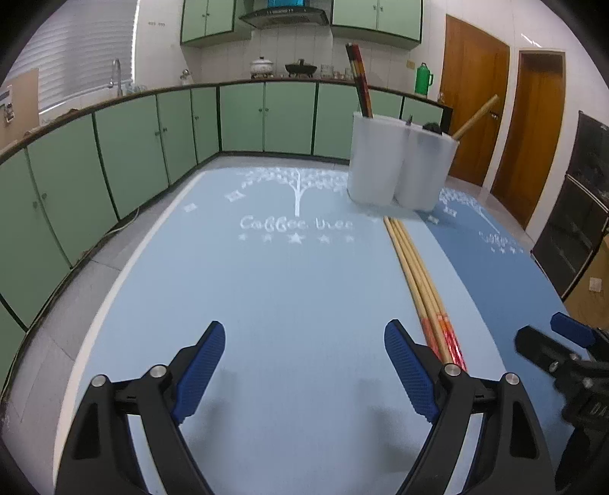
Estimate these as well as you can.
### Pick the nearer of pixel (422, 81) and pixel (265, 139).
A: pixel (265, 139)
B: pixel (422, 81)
B

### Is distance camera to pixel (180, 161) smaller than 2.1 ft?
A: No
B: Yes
A

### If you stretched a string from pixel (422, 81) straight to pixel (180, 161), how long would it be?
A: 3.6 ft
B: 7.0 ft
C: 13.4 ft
B

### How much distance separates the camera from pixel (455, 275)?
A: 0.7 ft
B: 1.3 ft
A

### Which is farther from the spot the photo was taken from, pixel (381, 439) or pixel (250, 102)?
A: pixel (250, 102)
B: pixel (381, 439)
A

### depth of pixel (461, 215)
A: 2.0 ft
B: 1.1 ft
B

